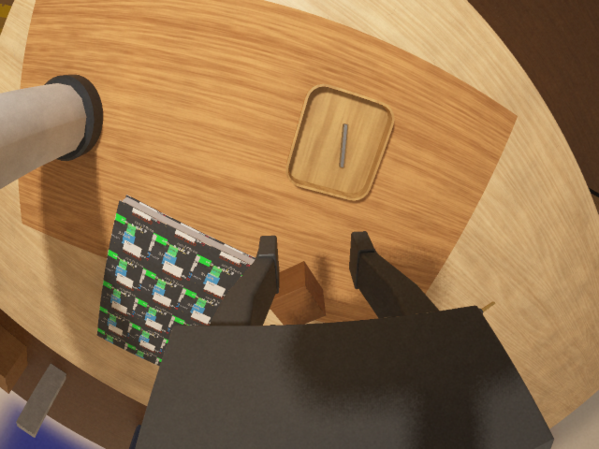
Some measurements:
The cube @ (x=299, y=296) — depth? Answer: The camera is 29.2 cm from the cube @ (x=299, y=296).
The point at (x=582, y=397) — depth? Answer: The camera is 60.3 cm from the point at (x=582, y=397).
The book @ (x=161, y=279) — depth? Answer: The camera is 31.8 cm from the book @ (x=161, y=279).
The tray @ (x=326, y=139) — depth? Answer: The camera is 26.7 cm from the tray @ (x=326, y=139).
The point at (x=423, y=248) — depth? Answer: The camera is 32.2 cm from the point at (x=423, y=248).
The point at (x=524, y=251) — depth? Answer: The camera is 32.8 cm from the point at (x=524, y=251).
